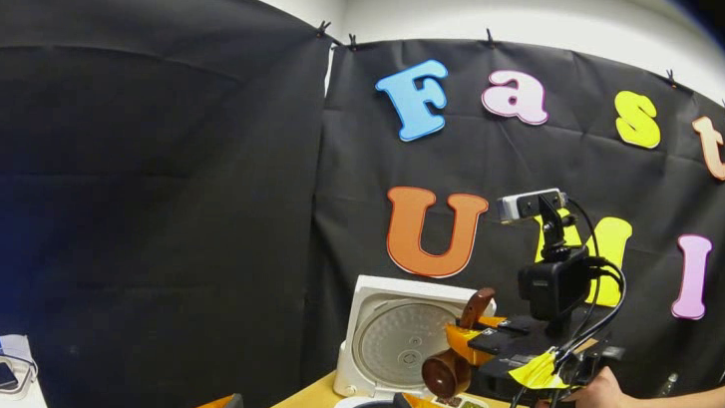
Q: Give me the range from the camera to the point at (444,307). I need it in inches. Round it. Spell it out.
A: sixteen inches
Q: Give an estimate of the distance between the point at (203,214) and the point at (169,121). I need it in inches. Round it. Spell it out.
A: eleven inches
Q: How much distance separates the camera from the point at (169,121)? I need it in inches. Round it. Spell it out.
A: twenty-six inches
